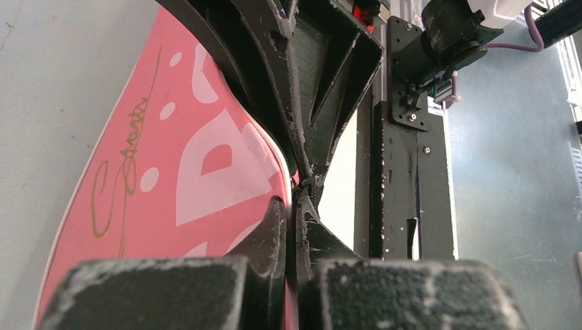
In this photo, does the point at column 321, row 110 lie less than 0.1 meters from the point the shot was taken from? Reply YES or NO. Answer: NO
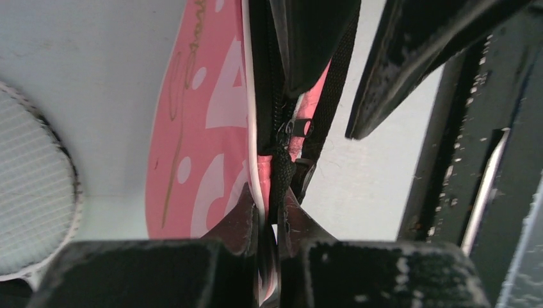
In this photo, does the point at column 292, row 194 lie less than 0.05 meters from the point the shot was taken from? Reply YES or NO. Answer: NO
